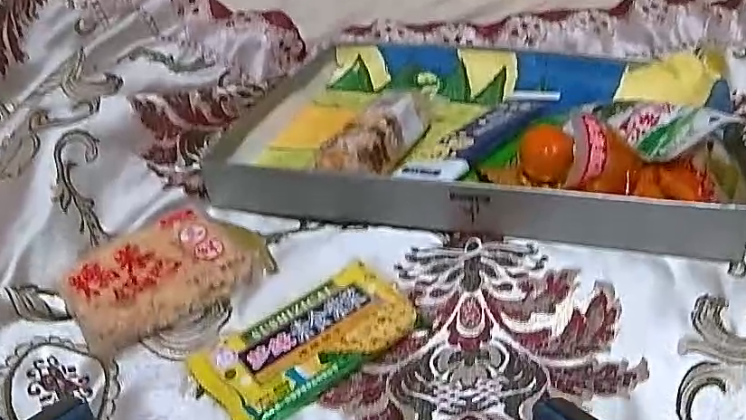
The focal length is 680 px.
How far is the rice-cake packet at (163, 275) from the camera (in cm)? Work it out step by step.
True span: about 10.8 cm
Opposite edges: (74, 318), (253, 233)
Span in pixels = sqrt((253 - 74)^2 + (318 - 233)^2) = 198 px
Depth = focal length * true span / span in pixels = 680 * 10.8 / 198 = 37.1 cm
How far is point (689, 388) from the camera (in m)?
0.278
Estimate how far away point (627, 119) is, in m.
0.425
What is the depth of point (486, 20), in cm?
64.5
